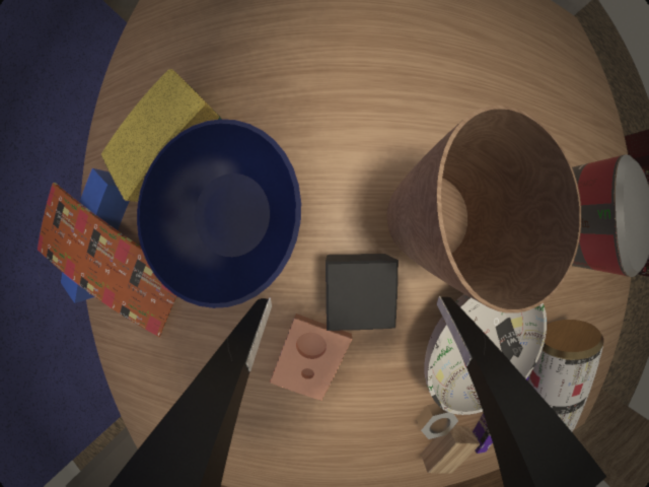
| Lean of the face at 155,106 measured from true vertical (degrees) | 90 deg |
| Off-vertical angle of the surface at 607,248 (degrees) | 0 deg |
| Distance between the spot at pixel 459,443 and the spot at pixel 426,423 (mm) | 45 mm |
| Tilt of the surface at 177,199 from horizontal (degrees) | 49 deg |
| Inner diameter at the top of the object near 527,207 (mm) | 76 mm |
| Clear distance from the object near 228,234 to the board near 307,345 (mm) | 38 mm |
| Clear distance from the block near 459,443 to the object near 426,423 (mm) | 6 mm |
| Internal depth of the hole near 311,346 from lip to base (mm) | 6 mm |
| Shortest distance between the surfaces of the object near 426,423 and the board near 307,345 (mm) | 95 mm |
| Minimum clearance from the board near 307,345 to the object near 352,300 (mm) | 12 mm |
